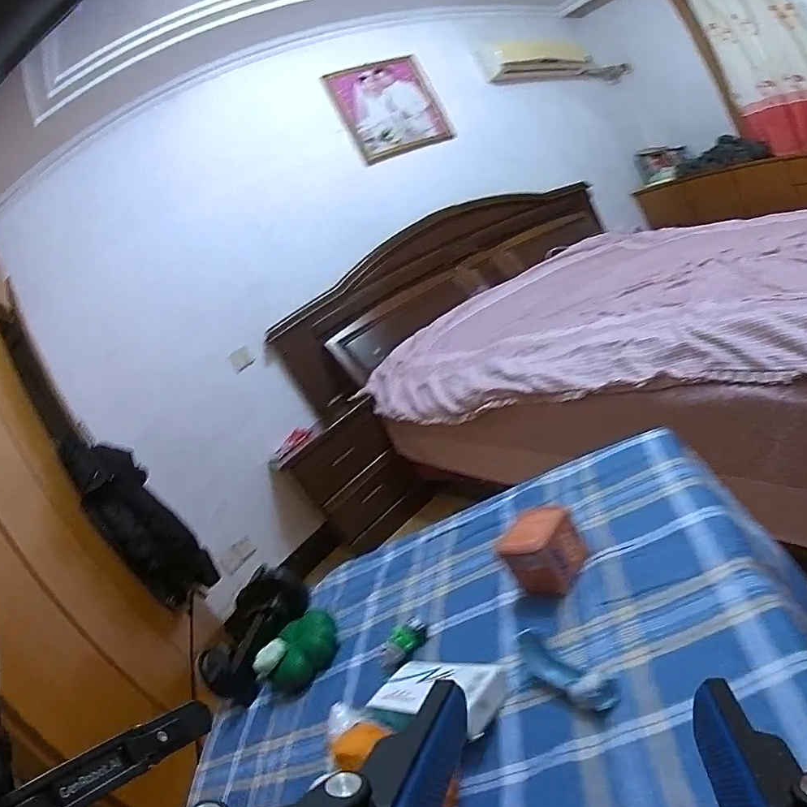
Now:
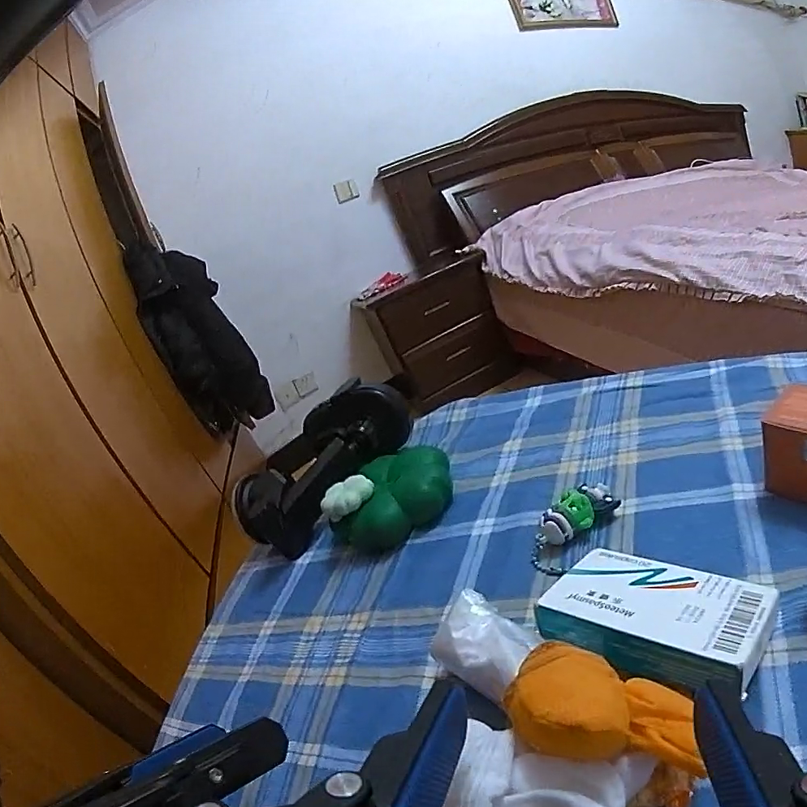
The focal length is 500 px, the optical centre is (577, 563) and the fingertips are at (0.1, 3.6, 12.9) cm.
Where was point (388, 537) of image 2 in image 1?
[300, 680]
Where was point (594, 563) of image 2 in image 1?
[402, 673]
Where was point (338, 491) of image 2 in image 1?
[263, 654]
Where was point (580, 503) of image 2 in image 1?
[405, 633]
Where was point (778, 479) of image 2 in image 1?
[526, 583]
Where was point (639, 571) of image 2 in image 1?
[424, 672]
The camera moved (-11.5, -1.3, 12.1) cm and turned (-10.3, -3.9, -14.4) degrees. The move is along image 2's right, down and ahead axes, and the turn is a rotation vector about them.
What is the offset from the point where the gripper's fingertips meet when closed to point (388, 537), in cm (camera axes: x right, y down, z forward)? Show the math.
In image 1: (300, 680)
Lens distortion: too large to triangulate
Depth by eye ≈ 29.9 cm
Right of the camera ≈ -11.9 cm
Down from the camera ≈ -1.6 cm
From the fingertips = (right, down, depth) − fingertips = (-11.9, -1.6, 29.9) − (0.1, 3.6, 12.9) = (-12.0, -5.2, 17.0) cm
Would closing now pinch that exact spot? no
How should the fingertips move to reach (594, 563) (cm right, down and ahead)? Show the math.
In image 1: (402, 673)
Lens distortion: too large to triangulate
Depth by eye ≈ 22.2 cm
Right of the camera = (x − centre x) × depth / focal length = (594 − 577) × 22.2 / 500 = 0.8 cm
Down from the camera = (y − centre y) × depth / focal length = (563 − 563) × 22.2 / 500 = 0.0 cm
From the fingertips = (right, down, depth) − fingertips = (0.8, 0.0, 22.2) − (0.1, 3.6, 12.9) = (0.7, -3.6, 9.3) cm
Would closing now pinch that exact spot? no
